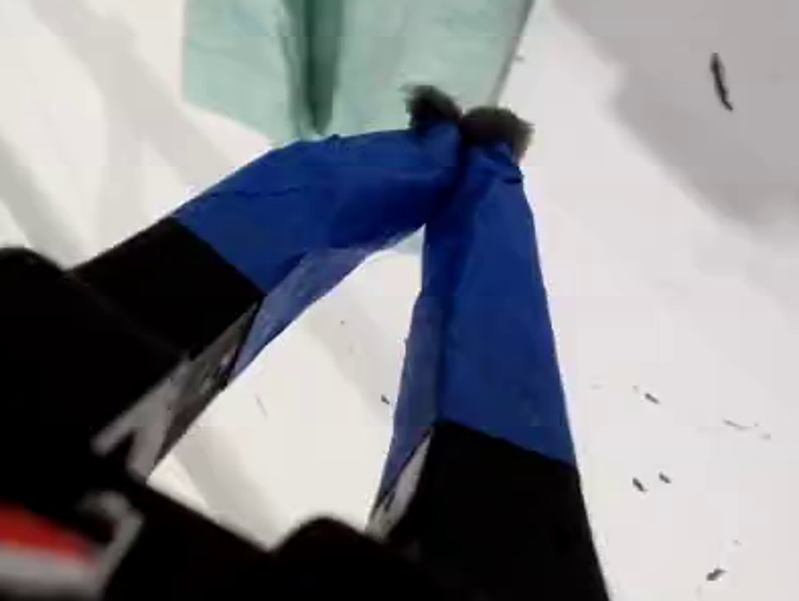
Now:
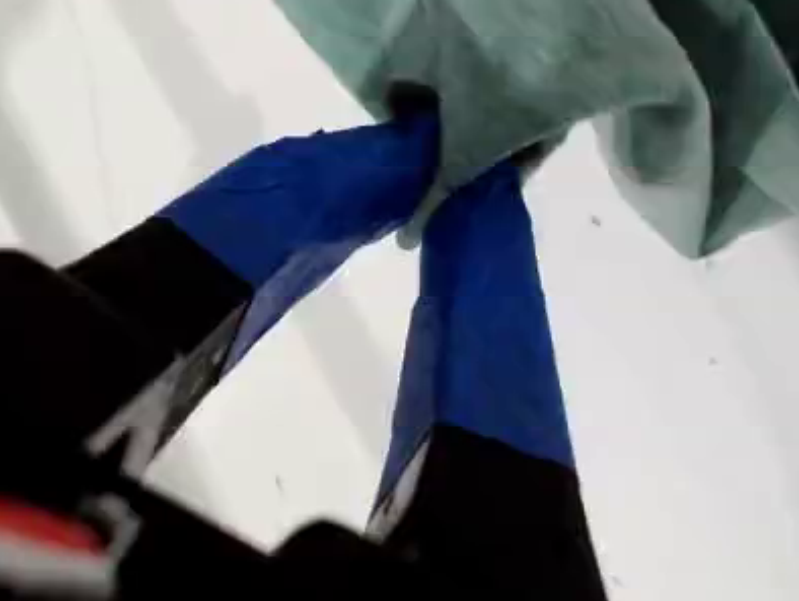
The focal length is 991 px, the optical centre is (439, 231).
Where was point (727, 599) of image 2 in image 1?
[637, 370]
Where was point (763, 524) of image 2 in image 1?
[633, 252]
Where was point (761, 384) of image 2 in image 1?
[563, 68]
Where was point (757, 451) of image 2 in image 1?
[593, 158]
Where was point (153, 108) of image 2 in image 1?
[73, 80]
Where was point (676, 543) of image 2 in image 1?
[571, 322]
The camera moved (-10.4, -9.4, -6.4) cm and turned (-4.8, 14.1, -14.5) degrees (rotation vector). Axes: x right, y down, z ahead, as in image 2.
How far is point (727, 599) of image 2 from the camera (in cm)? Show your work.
Match in image 1: (637, 370)
Lens distortion: small
Corrected for the turn = (637, 370) rotated by (4.8, -14.1, 14.5) degrees = (363, 299)
Parallax in x = 363 − 727 = -364 px
Pixels from centre = 363 − 439 = -76 px
Depth = (focal length × move right − pixels from centre × move ahead) ÷ parallax = (991 × (-10.4) − (-76) × (-6.4)) ÷ (-364) = (-10306.4 − 486.4) ÷ (-364) = -10792.8 ÷ (-364) = 29.7 cm
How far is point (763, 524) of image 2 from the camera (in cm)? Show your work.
Match in image 1: (633, 252)
Lens distortion: small
Corrected for the turn = (633, 252) rotated by (4.8, -14.1, 14.5) degrees = (388, 186)
Parallax in x = 388 − 763 = -375 px
Pixels from centre = 388 − 439 = -51 px
Depth = (focal length × move right − pixels from centre × move ahead) ÷ parallax = (991 × (-10.4) − (-51) × (-6.4)) ÷ (-375) = (-10306.4 − 326.4) ÷ (-375) = -10632.8 ÷ (-375) = 28.4 cm
